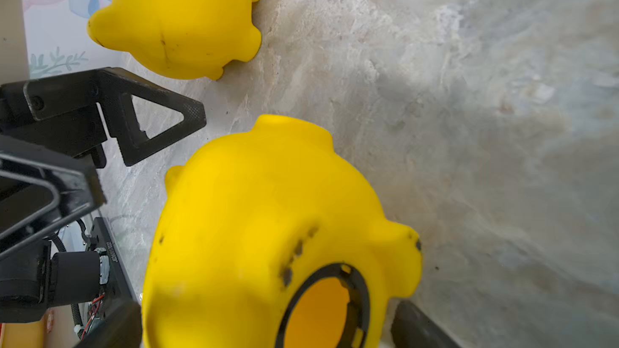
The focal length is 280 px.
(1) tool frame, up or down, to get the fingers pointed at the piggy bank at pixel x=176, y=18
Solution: Up
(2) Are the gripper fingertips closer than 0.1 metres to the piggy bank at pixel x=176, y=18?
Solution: No
